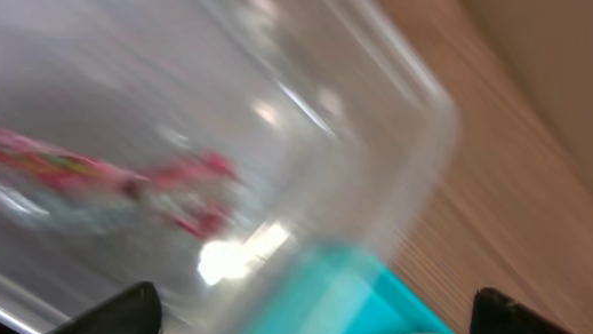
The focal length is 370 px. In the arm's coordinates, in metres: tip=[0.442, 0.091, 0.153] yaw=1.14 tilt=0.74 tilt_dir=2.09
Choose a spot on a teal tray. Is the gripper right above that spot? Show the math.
Teal tray: at (343, 308)
Where the gripper would land: (197, 251)
Gap right in the image ≈ 0.106 m
Gap up in the image ≈ -0.045 m
Image right, in the arm's axes = (cos(yaw), sin(yaw)) = (cos(1.14), sin(1.14)) = (0.418, 0.909)
Image up, in the arm's axes = (-sin(yaw), cos(yaw)) = (-0.909, 0.418)
Move = gap right × image right + gap up × image up = 0.106 × (0.418, 0.909) + (-0.045) × (-0.909, 0.418) = (0.085, 0.078) m
Target = tip + move = (0.442, 0.091) + (0.085, 0.078) = (0.527, 0.169) m
Length of the move = √(0.085² + 0.078²) = 0.115 m
Lined up (within 0.02 m)? 0.115 ≥ 0.02, so no
